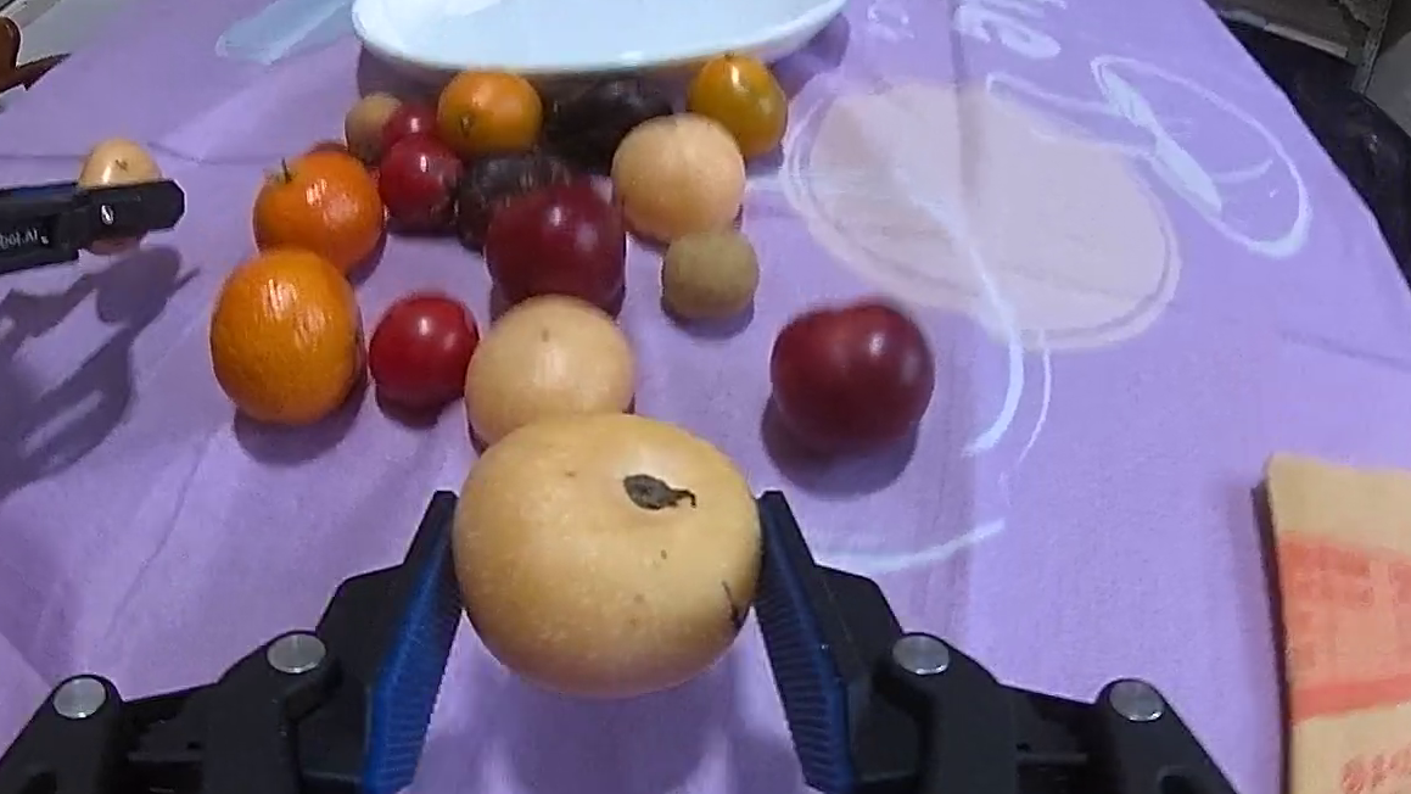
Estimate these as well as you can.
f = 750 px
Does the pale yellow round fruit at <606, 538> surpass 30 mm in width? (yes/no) yes
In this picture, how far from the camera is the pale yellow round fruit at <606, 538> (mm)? 95 mm
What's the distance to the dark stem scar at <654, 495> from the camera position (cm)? 10.3 cm
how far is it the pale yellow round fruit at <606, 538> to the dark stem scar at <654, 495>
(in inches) 0.4 in
